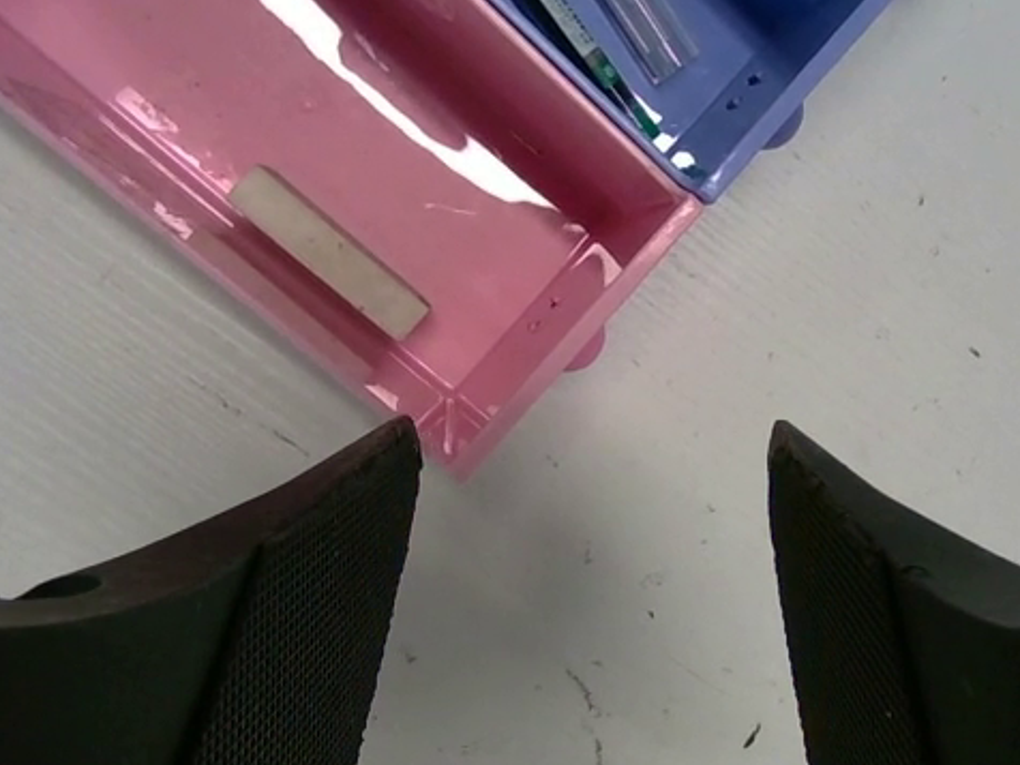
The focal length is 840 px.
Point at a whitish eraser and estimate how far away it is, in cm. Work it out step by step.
Location: (331, 251)
Opposite edges: (241, 178), (415, 326)
Size in pixels = √((415 − 241)² + (326 − 178)²) = 228 px
Physical size ≈ 5.4 cm
Distance from the camera = focal length × physical size / size in pixels = 840 × 5.4 / 228 = 19.9 cm
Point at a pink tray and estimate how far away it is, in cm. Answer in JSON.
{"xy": [155, 24], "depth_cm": 20.9}
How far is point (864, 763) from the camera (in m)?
0.091
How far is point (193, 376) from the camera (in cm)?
22.3
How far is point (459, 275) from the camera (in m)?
0.231
